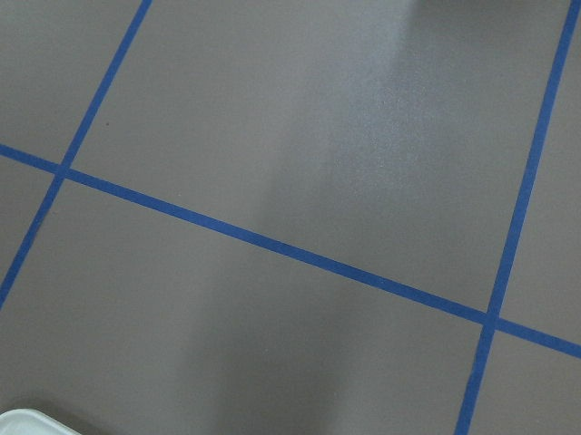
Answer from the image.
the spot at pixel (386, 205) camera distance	0.368 m.
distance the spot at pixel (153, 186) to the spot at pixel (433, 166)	0.253 m.
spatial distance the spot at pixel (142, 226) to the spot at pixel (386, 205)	0.218 m.
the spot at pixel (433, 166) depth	0.373 m.
